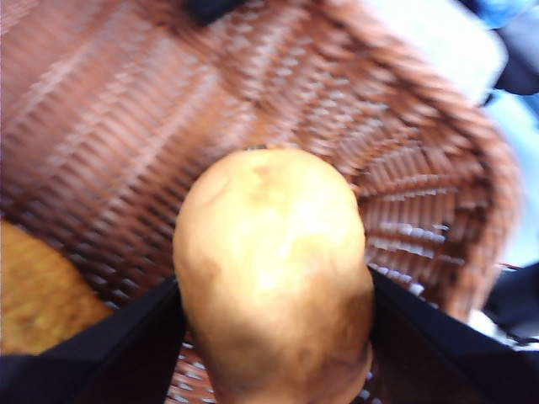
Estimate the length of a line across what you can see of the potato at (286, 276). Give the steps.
True size ≈ 5.4 cm
Edge pixels: (178, 276), (370, 276)
Apparent size = 370 - 178 = 192 px
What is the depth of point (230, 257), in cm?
9.2
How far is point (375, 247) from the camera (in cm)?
22.5
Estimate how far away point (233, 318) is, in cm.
9.2
